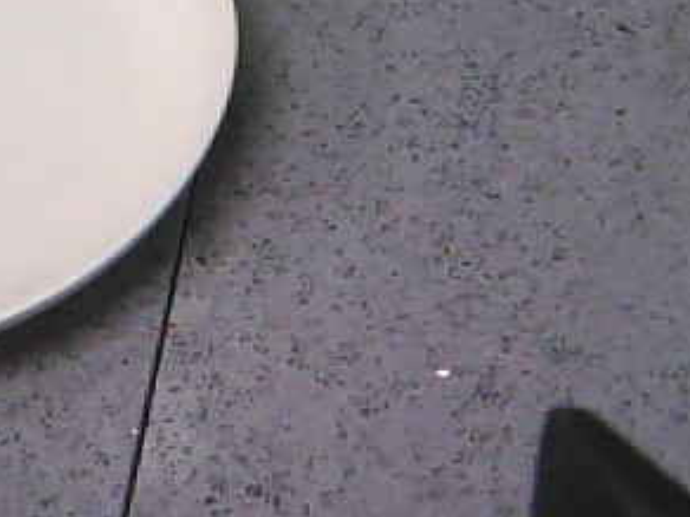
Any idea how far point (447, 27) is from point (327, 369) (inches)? About 4.9 inches apart.
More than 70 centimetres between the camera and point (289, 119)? Nope.
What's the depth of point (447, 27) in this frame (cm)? I'd estimate 36.3 centimetres.
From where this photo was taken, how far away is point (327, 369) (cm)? Somewhere near 29.8 centimetres.
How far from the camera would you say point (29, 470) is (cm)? It's roughly 28.0 centimetres from the lens.
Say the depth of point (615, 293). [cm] Close to 31.4 centimetres.
